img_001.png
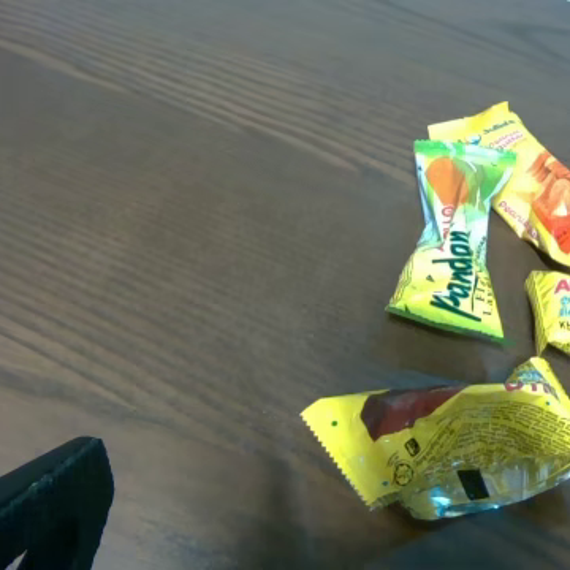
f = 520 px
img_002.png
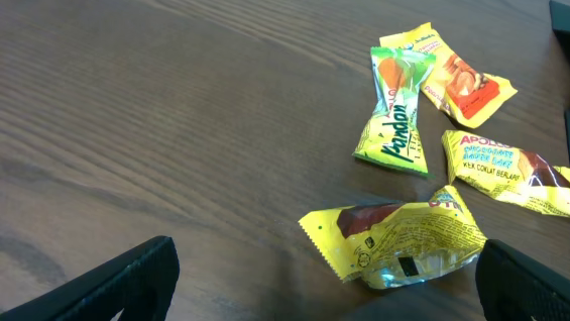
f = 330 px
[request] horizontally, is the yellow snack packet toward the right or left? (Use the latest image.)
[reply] right
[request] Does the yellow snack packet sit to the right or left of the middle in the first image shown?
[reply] right
